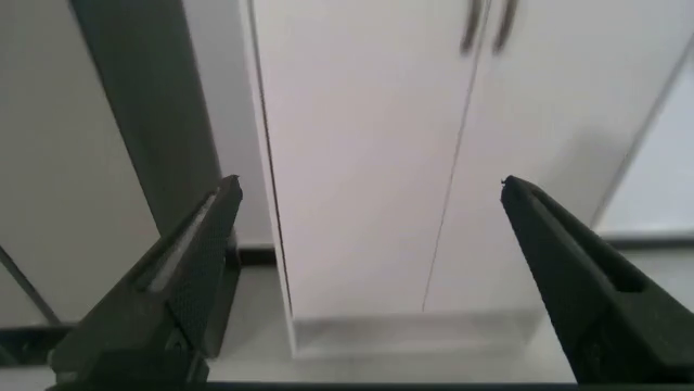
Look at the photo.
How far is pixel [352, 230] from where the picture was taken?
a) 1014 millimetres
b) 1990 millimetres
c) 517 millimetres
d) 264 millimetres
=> c
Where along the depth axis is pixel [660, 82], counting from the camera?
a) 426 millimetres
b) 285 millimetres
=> a
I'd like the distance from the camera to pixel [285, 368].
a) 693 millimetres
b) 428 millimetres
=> a
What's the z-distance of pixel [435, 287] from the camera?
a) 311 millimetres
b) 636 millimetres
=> b
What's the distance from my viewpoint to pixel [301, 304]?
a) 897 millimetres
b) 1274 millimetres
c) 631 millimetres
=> c
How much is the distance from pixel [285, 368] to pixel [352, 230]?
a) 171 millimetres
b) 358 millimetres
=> b
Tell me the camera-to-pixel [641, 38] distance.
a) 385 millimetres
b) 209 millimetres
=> a
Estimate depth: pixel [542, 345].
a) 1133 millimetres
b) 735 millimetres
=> b
